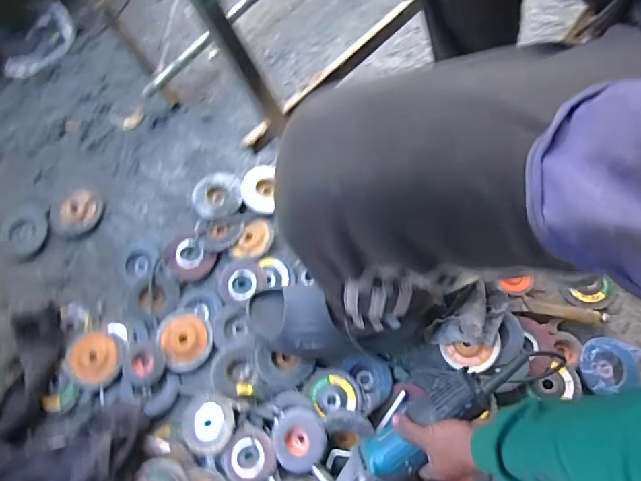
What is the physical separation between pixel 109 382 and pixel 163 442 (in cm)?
13.9

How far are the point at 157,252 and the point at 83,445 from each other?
329 millimetres

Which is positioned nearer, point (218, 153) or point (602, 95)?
point (602, 95)

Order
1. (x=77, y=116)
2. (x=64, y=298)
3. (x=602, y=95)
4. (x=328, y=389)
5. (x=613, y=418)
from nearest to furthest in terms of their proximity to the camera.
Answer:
(x=602, y=95), (x=613, y=418), (x=328, y=389), (x=64, y=298), (x=77, y=116)

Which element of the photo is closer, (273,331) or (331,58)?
(273,331)

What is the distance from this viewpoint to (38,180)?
0.874 metres

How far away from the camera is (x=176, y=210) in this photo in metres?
0.845

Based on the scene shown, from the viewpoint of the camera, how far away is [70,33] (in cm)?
95.9

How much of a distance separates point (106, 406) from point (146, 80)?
65.0 cm

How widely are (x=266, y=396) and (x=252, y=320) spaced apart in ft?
0.418

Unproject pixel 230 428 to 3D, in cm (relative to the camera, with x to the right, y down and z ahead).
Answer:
(-14.4, 30.0, 70.5)

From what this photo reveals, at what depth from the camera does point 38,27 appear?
0.978 metres

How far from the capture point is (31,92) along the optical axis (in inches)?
36.67

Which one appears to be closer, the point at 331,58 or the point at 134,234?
the point at 134,234

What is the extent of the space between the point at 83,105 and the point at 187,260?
42.7 cm

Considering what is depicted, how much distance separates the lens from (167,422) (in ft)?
2.386

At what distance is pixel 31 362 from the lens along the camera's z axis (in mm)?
733

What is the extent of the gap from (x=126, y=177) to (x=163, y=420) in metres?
0.464

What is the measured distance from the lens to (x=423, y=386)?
738 mm

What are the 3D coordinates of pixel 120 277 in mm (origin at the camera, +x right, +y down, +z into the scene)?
(-369, 69, 814)

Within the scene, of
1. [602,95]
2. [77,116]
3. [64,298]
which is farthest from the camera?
[77,116]

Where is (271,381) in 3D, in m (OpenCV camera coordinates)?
(-0.082, 0.236, 0.738)

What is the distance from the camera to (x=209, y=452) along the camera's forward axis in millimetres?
697
